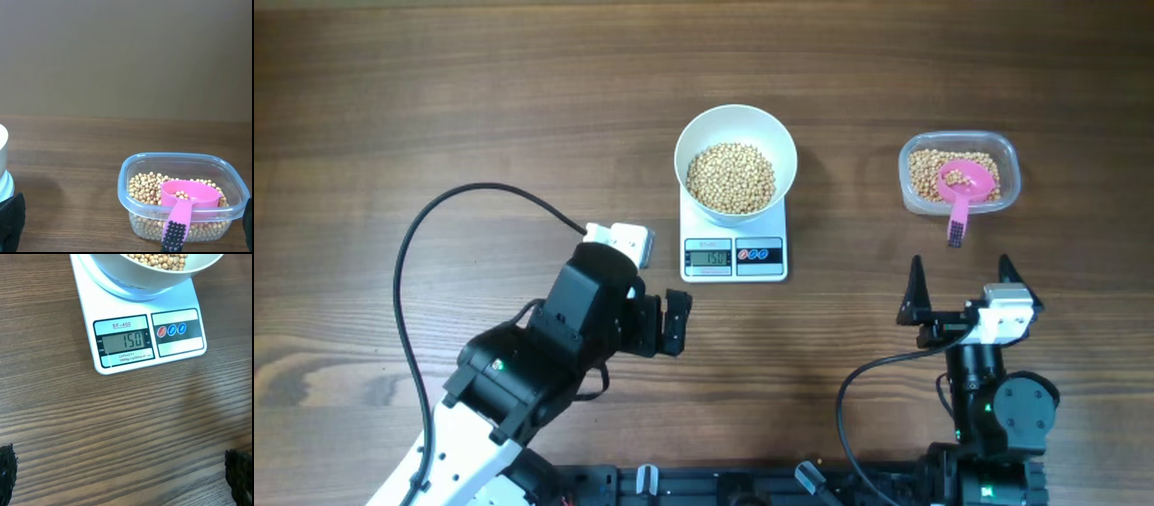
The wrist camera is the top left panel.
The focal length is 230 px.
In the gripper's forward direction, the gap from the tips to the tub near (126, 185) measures 6.1 in.
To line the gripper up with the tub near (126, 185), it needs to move 0.5 in left.
